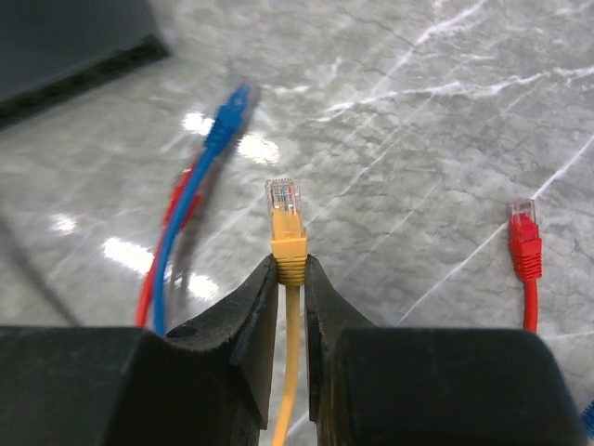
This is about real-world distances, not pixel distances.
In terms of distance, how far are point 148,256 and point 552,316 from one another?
0.228 metres

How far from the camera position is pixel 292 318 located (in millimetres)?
144

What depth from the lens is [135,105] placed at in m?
0.199

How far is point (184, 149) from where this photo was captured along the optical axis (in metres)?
0.199

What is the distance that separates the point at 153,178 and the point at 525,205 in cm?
19.9

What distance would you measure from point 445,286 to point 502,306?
34mm

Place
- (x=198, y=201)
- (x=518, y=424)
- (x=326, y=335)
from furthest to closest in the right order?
(x=198, y=201), (x=326, y=335), (x=518, y=424)

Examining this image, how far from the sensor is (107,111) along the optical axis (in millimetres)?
198

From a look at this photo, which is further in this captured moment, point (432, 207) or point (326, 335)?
point (432, 207)

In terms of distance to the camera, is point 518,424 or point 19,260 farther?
point 19,260

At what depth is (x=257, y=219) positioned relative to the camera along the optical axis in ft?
0.656

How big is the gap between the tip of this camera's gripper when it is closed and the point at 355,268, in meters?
0.062

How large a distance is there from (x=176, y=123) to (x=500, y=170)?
0.592 feet

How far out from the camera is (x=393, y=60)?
0.656ft

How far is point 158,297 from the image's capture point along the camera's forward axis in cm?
18.1

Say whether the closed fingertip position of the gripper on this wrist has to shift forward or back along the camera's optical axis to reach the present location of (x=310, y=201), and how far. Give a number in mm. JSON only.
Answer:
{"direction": "forward", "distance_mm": 51}

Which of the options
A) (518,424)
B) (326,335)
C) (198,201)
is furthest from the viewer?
(198,201)

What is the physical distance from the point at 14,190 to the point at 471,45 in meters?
0.264

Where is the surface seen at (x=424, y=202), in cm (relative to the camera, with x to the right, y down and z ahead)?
(6.6, -1.0, 20.1)

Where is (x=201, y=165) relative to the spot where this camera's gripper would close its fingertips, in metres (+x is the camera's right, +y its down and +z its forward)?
(-0.046, -0.046, 0.033)

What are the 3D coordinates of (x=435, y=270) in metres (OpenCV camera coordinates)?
(0.073, 0.028, 0.202)

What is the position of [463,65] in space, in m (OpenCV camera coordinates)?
(0.088, -0.086, 0.201)

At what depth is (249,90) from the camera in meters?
0.192

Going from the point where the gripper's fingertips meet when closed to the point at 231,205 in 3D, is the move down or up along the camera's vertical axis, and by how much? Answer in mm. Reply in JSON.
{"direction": "up", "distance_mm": 27}

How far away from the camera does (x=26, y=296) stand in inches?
7.84

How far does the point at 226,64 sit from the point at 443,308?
0.588ft

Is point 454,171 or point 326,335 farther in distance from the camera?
point 454,171
